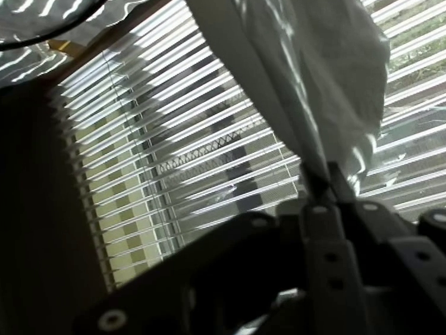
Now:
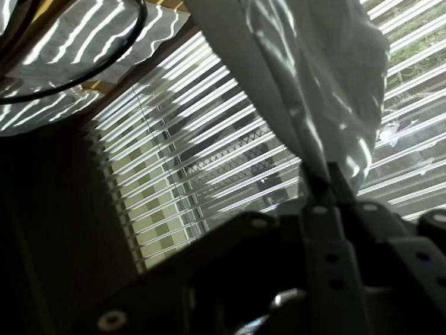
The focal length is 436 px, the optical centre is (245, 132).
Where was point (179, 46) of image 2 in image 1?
[154, 12]
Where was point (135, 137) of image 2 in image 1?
[102, 107]
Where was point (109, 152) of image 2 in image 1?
[74, 120]
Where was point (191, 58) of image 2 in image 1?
[164, 26]
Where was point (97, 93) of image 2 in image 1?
[65, 56]
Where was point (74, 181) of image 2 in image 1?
[34, 150]
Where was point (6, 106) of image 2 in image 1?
out of view
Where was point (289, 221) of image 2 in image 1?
on the gripper
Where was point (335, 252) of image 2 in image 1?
on the gripper
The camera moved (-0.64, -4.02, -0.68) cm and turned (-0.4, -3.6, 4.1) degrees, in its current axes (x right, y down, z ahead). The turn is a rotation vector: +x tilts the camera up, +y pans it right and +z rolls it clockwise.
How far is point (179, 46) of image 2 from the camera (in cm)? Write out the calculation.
Same point in image 1: (154, 12)
Lens distortion: small
With the camera's turn undone = (154, 12) rotated by (0.4, 3.6, -4.1) degrees = (174, 16)
Shift in y = 16 - 46 = -30 px
Pixels from centre = 16 - 132 = -116 px
Depth = (focal length * move down - pixels from centre * move ahead) / shift = (436 * (-4.02) - (-116) * (-0.68)) / (-30) = (-1752.72 - 78.88) / (-30) = -1831.6 / (-30) = 61.1 cm
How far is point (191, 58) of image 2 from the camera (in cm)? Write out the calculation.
Same point in image 1: (164, 26)
Lens distortion: small
With the camera's turn undone = (164, 26) rotated by (0.4, 3.6, -4.1) degrees = (185, 29)
Shift in y = 29 - 58 = -29 px
Pixels from centre = 29 - 132 = -103 px
Depth = (focal length * move down - pixels from centre * move ahead) / shift = (436 * (-4.02) - (-103) * (-0.68)) / (-29) = (-1752.72 - 70.04) / (-29) = -1822.76 / (-29) = 62.9 cm
